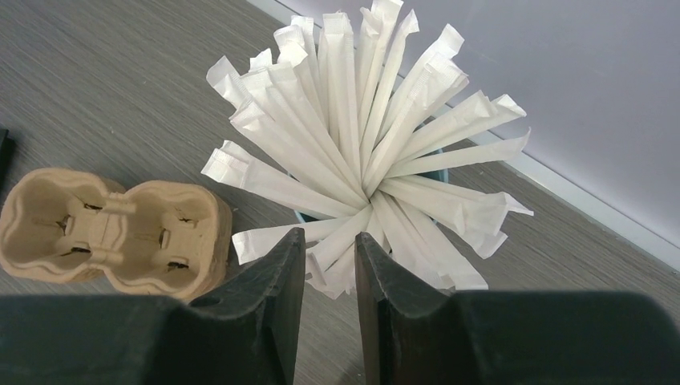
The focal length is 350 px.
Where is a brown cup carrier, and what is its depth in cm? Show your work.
Location: (147, 234)
Opposite edges: (109, 278), (120, 185)
Span in the image = √((120 - 109)² + (278 - 185)²) = 94 px
True span ≈ 9.0 cm
Depth = focal length · true span / span in the image = 350 · 9.0 / 94 = 33.5 cm
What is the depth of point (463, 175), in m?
0.379
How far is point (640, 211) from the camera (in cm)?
34.6
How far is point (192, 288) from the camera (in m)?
0.297
